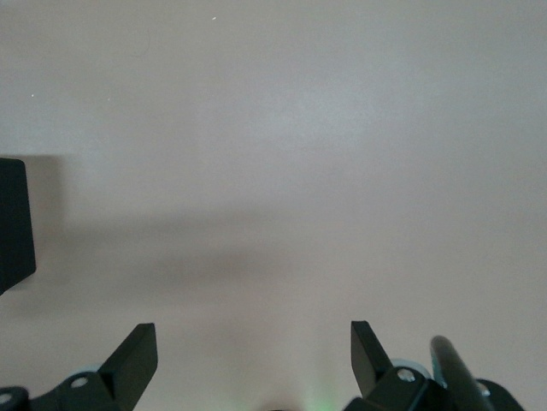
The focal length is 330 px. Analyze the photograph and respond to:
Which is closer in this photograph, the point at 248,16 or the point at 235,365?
the point at 248,16

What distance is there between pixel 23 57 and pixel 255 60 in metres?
0.422

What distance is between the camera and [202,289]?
2.182ft

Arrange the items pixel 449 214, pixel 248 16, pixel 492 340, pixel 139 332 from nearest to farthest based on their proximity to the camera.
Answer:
1. pixel 139 332
2. pixel 248 16
3. pixel 449 214
4. pixel 492 340

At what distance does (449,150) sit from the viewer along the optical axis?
61.8 centimetres

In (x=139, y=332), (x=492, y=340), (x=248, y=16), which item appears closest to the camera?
(x=139, y=332)

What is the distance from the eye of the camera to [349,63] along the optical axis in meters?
0.595

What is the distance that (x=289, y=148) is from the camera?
620mm

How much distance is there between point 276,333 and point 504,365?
0.485 metres

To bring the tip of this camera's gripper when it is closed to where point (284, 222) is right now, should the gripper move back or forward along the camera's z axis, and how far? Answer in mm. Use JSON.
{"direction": "forward", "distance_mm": 478}

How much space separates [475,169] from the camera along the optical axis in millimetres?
624

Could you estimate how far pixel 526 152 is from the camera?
61.9 cm

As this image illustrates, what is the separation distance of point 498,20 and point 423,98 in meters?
0.183

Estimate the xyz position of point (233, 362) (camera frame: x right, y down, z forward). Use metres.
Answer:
(-0.088, 0.326, 0.691)

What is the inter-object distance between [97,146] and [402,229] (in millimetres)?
605

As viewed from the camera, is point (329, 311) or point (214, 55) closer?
point (214, 55)

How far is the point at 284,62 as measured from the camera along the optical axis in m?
0.595

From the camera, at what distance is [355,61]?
0.594 meters

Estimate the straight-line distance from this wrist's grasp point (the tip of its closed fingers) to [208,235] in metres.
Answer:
0.498

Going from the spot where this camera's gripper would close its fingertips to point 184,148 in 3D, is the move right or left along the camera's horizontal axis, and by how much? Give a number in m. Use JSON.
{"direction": "left", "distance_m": 0.161}

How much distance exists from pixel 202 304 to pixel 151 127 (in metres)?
0.360

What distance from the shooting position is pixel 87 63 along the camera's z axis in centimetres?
59.6

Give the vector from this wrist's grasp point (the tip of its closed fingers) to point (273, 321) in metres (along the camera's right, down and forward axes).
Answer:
(0.007, 0.174, 0.512)

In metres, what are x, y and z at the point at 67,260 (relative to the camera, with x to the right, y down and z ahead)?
(-0.415, 0.108, 0.656)

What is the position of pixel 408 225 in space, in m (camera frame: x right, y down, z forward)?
(0.259, 0.037, 0.642)

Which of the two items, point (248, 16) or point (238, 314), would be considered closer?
point (248, 16)

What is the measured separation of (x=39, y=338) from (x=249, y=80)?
677mm
